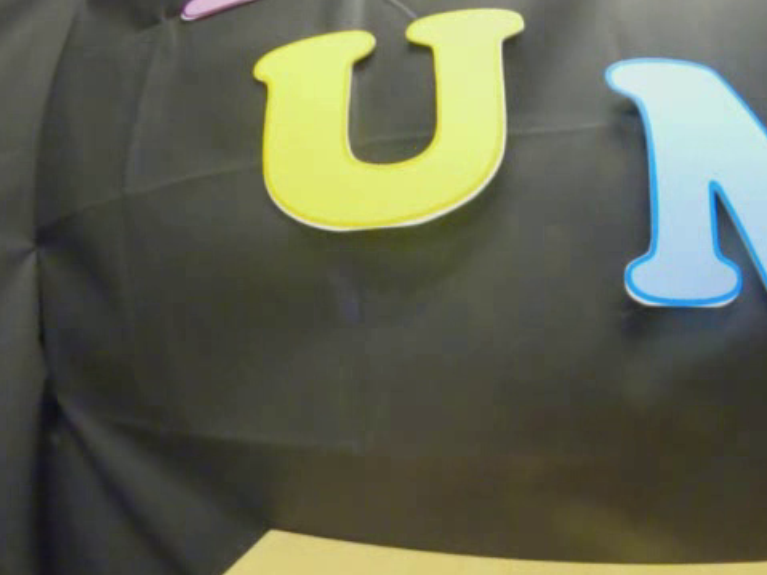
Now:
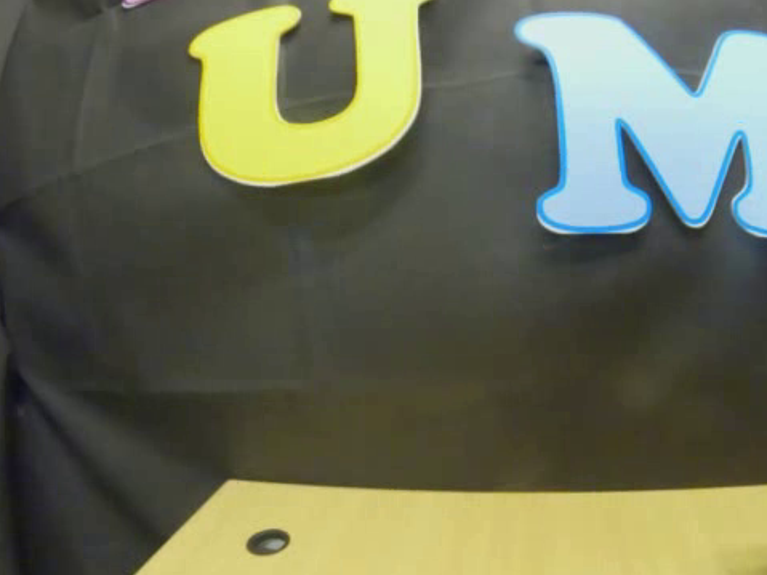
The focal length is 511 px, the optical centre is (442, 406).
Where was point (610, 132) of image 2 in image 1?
[704, 195]
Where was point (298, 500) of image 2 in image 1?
[346, 557]
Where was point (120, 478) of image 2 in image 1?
[158, 518]
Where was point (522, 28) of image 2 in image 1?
[614, 74]
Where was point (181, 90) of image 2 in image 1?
[244, 116]
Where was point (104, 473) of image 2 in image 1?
[139, 508]
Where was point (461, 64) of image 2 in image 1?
[547, 109]
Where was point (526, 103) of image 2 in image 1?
[614, 157]
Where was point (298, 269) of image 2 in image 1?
[365, 321]
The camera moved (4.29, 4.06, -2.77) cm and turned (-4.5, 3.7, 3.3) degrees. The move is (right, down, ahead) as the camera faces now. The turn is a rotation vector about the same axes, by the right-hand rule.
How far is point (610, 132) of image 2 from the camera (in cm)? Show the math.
In image 1: (704, 195)
Lens distortion: too large to triangulate
Estimated depth ≈ 45.7 cm
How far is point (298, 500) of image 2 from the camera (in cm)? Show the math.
In image 1: (346, 557)
Lens distortion: too large to triangulate
Estimated depth ≈ 68.9 cm
